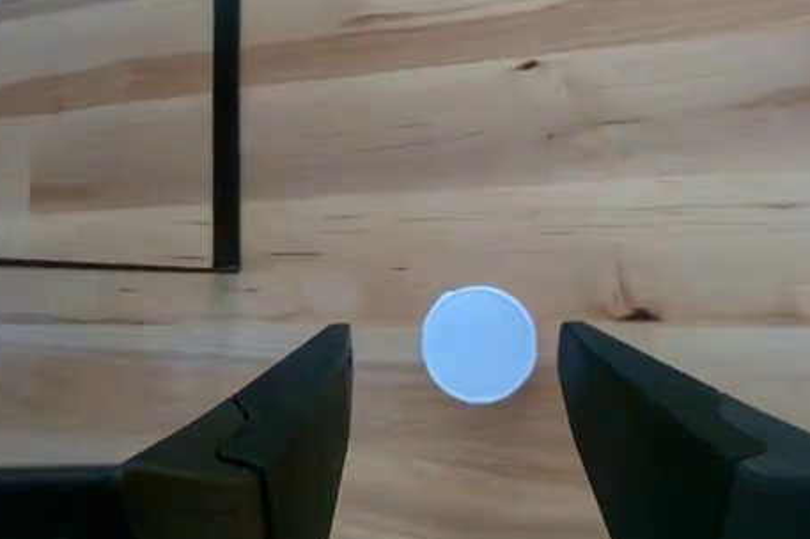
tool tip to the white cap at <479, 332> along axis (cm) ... 2.1
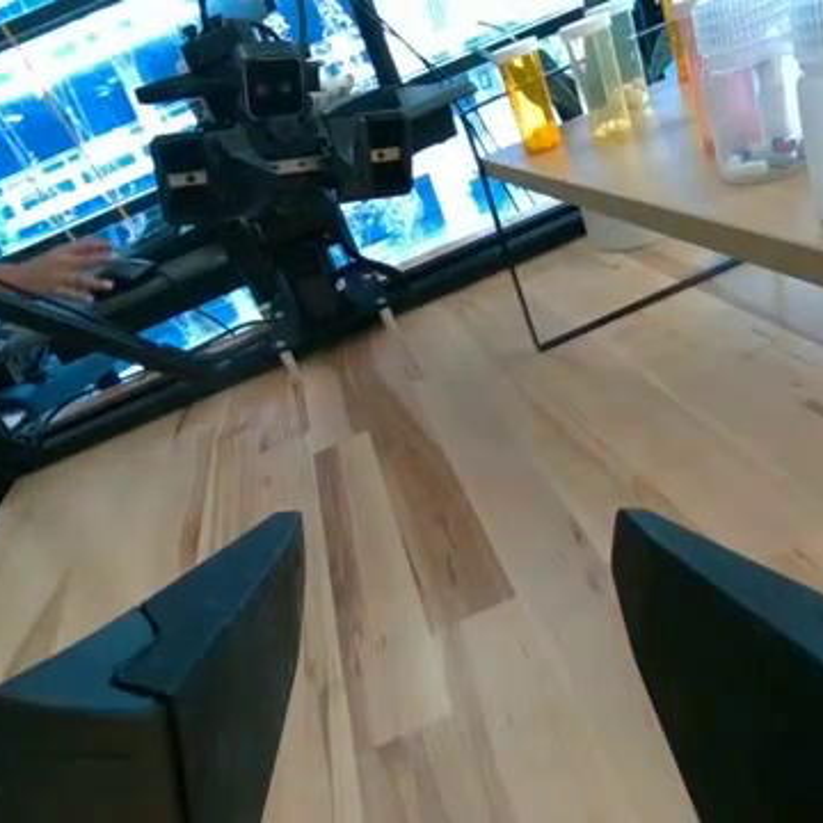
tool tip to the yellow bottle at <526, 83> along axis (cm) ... 39.3
